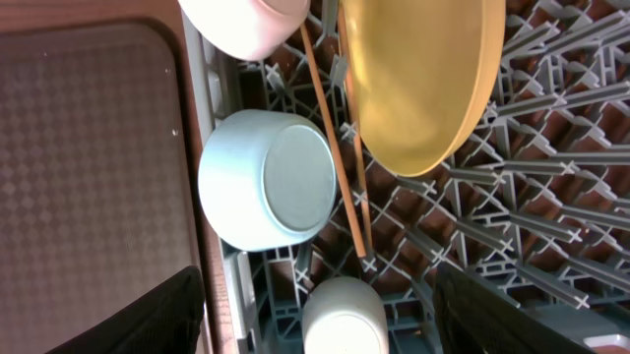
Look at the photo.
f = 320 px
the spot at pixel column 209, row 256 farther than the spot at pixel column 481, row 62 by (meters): 0.196
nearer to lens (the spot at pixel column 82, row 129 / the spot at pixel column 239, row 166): spot at pixel column 239, row 166
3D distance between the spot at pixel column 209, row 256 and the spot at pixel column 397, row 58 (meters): 0.266
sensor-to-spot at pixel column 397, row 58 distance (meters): 0.249
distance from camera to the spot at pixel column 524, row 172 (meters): 0.286
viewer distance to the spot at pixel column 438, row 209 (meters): 0.327
